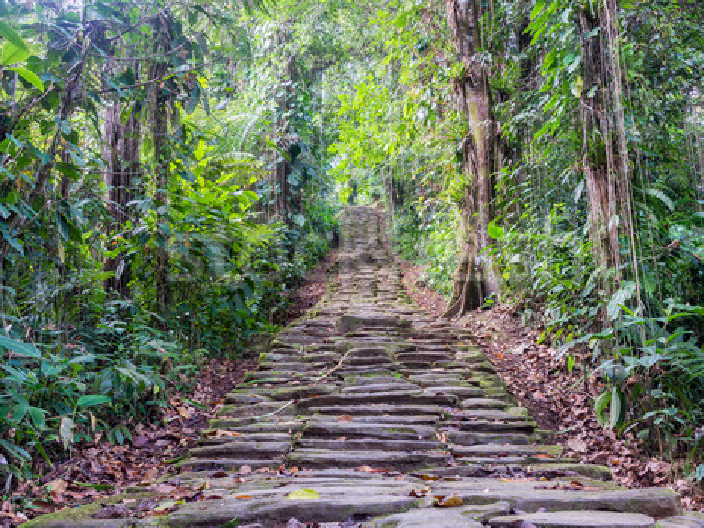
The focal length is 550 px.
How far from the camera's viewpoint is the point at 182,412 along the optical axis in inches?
172

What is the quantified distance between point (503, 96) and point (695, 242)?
13.5ft

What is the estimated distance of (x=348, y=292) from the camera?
33.3ft

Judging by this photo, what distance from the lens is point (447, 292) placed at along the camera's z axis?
29.4ft

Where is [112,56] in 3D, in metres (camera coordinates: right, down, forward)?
(-1.62, -1.41, 3.73)

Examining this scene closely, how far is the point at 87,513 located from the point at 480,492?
5.87ft

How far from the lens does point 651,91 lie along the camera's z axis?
15.6ft

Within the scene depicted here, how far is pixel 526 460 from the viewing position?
10.8 ft

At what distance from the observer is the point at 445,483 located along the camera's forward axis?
290cm

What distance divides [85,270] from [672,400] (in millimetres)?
4081

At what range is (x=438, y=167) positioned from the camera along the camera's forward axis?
28.2 feet

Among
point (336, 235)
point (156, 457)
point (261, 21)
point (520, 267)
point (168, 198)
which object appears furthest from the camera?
point (336, 235)

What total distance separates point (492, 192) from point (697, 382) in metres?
4.30

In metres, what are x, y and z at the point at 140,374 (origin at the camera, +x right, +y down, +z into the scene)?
(-1.42, 0.74, 3.74)

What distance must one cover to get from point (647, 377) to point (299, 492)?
2.30 meters

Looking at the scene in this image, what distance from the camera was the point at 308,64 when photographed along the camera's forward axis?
12399mm

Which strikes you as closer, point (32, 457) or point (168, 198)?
point (32, 457)

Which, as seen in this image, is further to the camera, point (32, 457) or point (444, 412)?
point (444, 412)

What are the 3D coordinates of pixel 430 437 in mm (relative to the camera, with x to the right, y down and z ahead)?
(525, 1154, 3637)

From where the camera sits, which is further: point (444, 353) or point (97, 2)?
point (444, 353)

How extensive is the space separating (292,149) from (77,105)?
7707 mm

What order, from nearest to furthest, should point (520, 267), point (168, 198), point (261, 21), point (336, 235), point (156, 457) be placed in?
point (156, 457) < point (168, 198) < point (520, 267) < point (261, 21) < point (336, 235)

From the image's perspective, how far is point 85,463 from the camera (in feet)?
10.8
